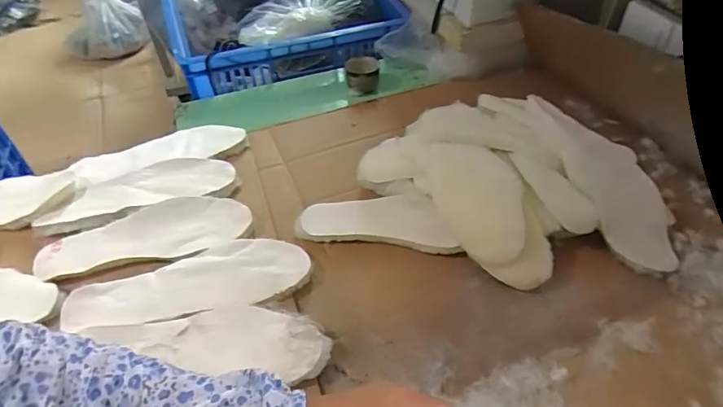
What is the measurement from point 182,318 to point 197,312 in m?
0.02

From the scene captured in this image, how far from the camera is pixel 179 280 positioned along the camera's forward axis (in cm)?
55.5

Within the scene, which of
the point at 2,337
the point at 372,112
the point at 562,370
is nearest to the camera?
the point at 2,337

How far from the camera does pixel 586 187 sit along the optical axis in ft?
1.91

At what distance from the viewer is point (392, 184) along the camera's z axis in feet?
2.11

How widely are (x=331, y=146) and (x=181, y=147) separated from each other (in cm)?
24.0

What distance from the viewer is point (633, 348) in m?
0.42

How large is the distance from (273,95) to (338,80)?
141mm

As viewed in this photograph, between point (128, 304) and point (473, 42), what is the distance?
70.6 cm

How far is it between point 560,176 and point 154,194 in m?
0.55

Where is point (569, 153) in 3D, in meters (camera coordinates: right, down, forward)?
(0.267, -0.064, 0.594)

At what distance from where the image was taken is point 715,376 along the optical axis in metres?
0.40

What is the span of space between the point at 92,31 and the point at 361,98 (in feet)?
6.93

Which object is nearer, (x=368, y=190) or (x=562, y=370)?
(x=562, y=370)

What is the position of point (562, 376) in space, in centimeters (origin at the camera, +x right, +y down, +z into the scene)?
(17.9, 15.4, 41.2)

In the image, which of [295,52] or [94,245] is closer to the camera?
[94,245]

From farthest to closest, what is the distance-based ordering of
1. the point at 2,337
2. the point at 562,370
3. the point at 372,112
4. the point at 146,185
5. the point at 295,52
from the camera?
the point at 295,52 > the point at 372,112 > the point at 146,185 > the point at 562,370 > the point at 2,337

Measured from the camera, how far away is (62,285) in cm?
56.8

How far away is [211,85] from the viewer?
2.967 ft

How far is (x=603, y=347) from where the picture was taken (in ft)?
1.39

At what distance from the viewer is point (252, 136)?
2.595ft

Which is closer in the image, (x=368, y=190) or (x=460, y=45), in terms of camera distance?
(x=368, y=190)

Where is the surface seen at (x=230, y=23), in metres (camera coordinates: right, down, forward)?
(-0.340, -0.466, 1.197)
